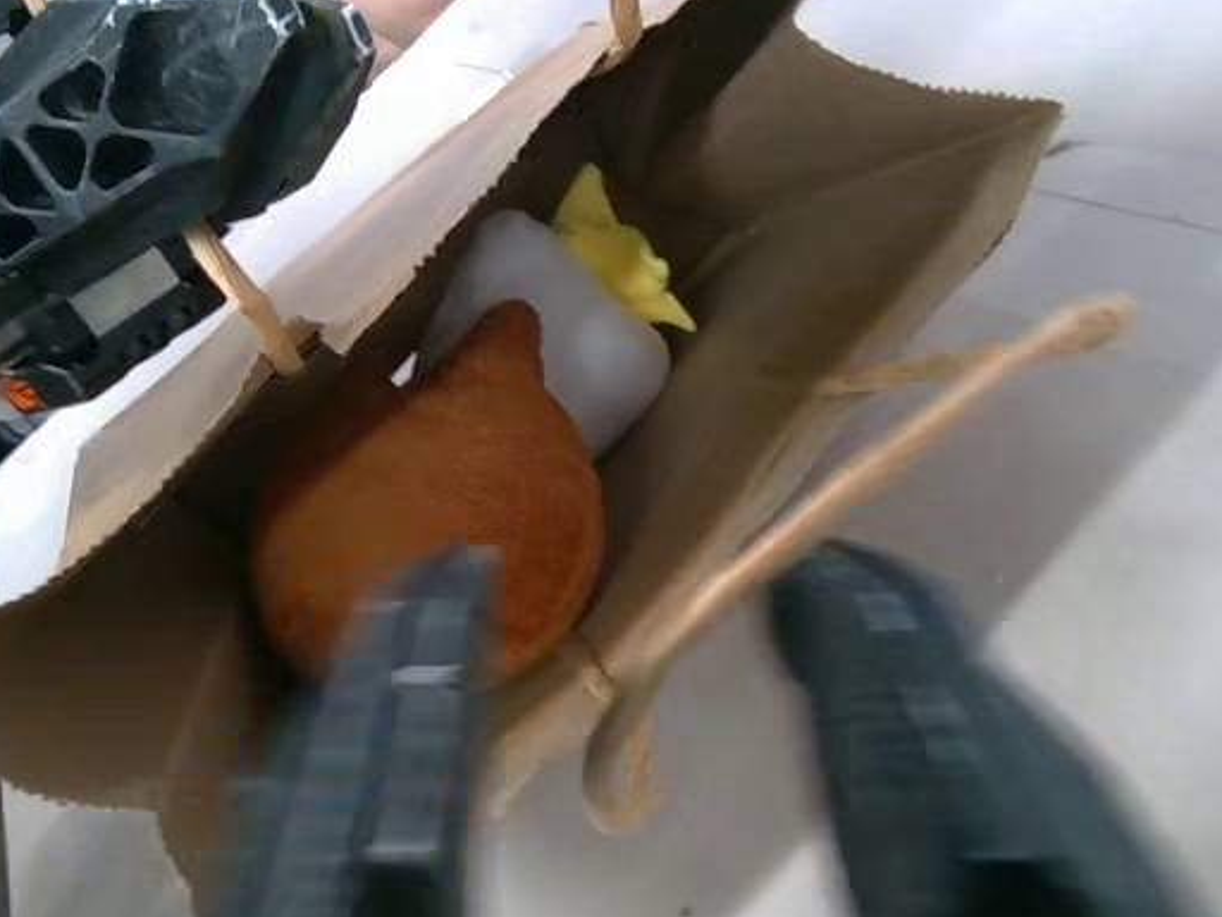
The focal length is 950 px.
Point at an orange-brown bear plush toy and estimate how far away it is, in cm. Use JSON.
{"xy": [473, 457], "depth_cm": 16.3}
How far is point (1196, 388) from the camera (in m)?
0.186
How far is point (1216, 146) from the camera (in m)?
0.218
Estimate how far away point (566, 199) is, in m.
0.215
